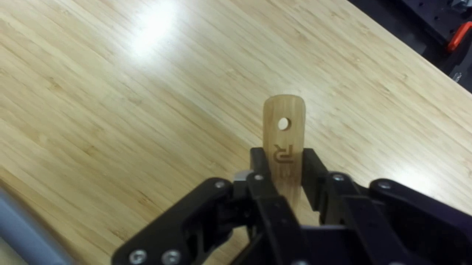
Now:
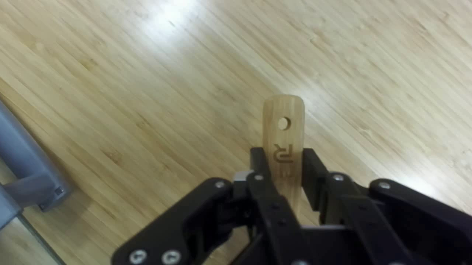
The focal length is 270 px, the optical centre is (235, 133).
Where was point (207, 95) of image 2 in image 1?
[201, 168]
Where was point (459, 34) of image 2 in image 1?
[417, 91]
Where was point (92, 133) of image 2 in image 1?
[98, 214]
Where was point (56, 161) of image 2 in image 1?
[66, 244]
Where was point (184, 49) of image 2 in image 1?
[176, 129]
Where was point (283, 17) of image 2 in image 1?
[262, 91]
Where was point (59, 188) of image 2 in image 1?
out of view
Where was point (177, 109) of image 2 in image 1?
[175, 183]
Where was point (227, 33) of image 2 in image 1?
[214, 111]
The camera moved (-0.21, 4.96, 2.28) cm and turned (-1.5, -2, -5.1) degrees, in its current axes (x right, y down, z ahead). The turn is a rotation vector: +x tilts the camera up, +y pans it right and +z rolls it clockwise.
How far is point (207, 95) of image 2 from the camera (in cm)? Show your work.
Match in image 1: (201, 168)
Lens distortion: small
Corrected for the turn = (201, 168) rotated by (1.5, 2, 5.1) degrees = (208, 158)
Shift in y = 158 - 95 = 63 px
Pixels from centre = 158 - 133 = 25 px
Depth = (focal length * move down - pixels from centre * move ahead) / shift = (270 * 4.96 - 25 * 2.28) / 63 = (1339.2 - 57) / 63 = 1282.2 / 63 = 20.4 cm
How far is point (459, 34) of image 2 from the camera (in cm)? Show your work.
Match in image 1: (417, 91)
Lens distortion: small
Corrected for the turn = (417, 91) rotated by (1.5, 2, 5.1) degrees = (435, 100)
Shift in y = 100 - 34 = 66 px
Pixels from centre = 100 - 133 = -33 px
Depth = (focal length * move down - pixels from centre * move ahead) / shift = (270 * 4.96 - (-33) * 2.28) / 66 = (1339.2 - (-75.24)) / 66 = 1414.44 / 66 = 21.4 cm
